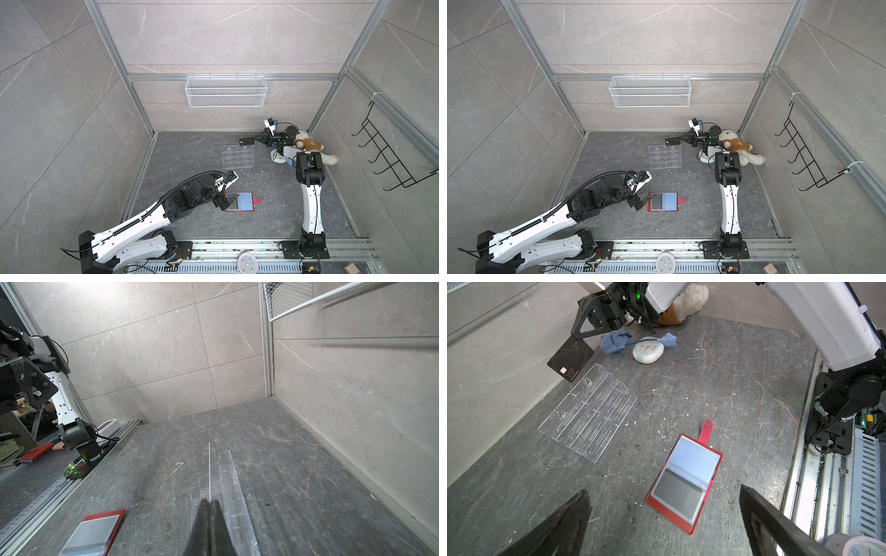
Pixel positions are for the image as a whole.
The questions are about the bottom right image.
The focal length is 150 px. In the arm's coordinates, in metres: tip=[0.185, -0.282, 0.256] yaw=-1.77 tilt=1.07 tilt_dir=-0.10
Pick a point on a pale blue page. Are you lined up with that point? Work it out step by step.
Pale blue page: at (693, 457)
Going straight down, the gripper lands at: (688, 515)
Error right in the image ≈ 0.023 m
Error up in the image ≈ 0.100 m
Image right, in the arm's axes = (cos(yaw), sin(yaw)) = (cos(-1.77), sin(-1.77)) = (-0.198, -0.980)
Image up, in the arm's axes = (-sin(yaw), cos(yaw)) = (0.980, -0.198)
Move = error right · image right + error up · image up = 0.023 · (-0.198, -0.980) + 0.100 · (0.980, -0.198) = (0.093, -0.042) m
Goal = tip + move = (0.185, -0.282) + (0.093, -0.042) = (0.278, -0.324) m
Distance to move = √(0.093² + (-0.042)²) = 0.102 m
Lined up (within 0.02 m)? 0.102 ≥ 0.02, so no
